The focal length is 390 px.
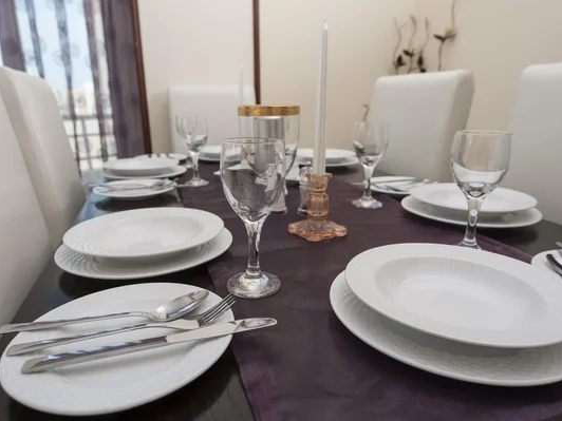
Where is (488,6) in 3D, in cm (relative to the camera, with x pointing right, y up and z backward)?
(111, 109, -207)

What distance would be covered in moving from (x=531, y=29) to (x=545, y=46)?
12 centimetres

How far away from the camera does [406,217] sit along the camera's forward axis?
2.58ft

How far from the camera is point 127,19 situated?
7.31 feet

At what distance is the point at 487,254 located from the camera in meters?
0.51

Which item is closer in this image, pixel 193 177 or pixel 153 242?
pixel 153 242

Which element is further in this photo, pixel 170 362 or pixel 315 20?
pixel 315 20

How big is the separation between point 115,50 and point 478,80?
6.88 feet

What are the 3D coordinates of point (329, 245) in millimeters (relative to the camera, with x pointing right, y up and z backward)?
(80, -58, -641)

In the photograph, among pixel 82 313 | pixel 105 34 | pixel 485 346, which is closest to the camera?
pixel 485 346

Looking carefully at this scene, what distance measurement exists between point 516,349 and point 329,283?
0.22 m

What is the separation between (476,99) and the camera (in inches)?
86.5

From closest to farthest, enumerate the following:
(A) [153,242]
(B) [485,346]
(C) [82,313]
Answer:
1. (B) [485,346]
2. (C) [82,313]
3. (A) [153,242]

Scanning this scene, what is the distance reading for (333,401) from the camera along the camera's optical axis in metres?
0.31

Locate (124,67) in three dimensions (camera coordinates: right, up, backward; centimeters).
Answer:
(-93, 85, -230)

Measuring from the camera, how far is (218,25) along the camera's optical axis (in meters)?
2.32

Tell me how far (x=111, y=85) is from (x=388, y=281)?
7.64 feet

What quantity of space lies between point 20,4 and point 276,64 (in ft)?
4.72

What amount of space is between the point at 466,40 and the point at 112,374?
254cm

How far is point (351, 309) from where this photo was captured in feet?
1.32

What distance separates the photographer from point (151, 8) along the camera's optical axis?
2.17 meters

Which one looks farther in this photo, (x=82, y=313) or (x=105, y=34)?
(x=105, y=34)

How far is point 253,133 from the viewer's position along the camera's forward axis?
2.71ft
